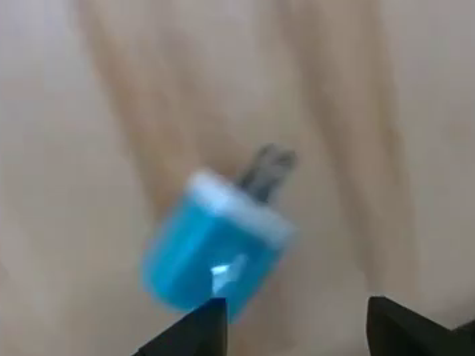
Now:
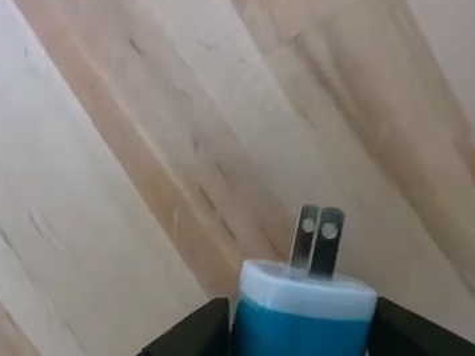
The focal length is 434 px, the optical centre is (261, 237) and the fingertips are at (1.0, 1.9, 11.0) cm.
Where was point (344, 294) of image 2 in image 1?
[273, 217]
